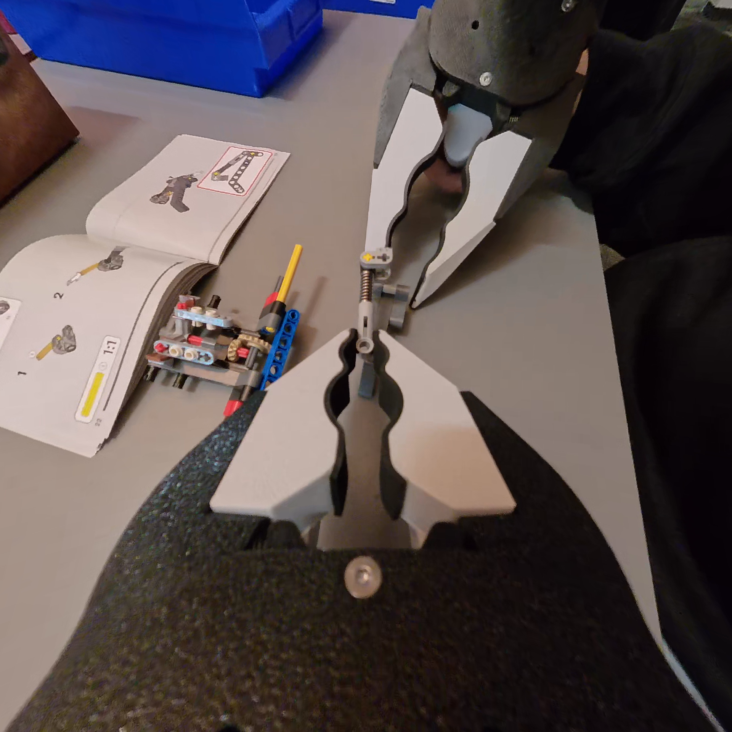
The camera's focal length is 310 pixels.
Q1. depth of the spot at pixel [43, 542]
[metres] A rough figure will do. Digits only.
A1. 0.14

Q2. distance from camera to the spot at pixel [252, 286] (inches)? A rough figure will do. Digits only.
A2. 8

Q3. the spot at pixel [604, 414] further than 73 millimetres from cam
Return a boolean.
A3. True

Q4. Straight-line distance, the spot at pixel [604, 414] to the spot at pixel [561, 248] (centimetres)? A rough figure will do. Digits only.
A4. 13

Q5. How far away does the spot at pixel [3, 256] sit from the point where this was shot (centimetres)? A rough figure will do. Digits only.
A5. 21

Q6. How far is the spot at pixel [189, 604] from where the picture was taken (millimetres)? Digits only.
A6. 47

